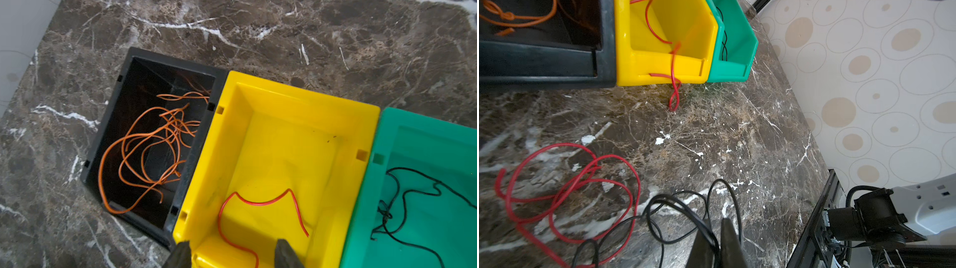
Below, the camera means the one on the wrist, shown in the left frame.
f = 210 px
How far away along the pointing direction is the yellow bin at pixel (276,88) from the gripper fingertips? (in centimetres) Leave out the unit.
10.5
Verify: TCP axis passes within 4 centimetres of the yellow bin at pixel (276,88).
nope
